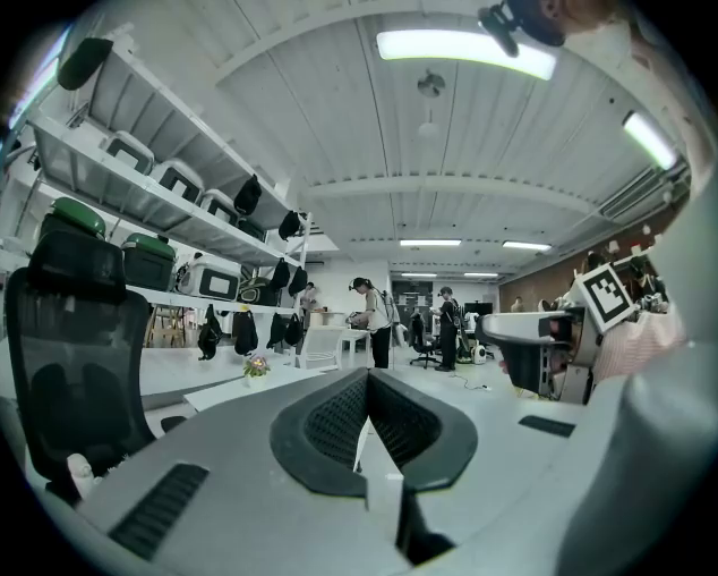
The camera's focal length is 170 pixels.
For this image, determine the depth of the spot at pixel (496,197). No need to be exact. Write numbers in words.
Two hundred nine centimetres
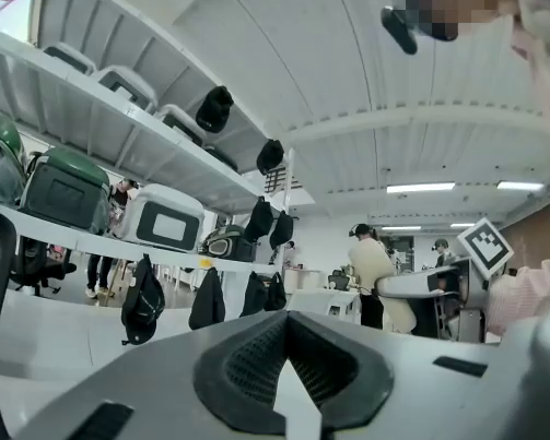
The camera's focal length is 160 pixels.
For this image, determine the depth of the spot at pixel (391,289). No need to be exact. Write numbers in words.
Sixteen centimetres
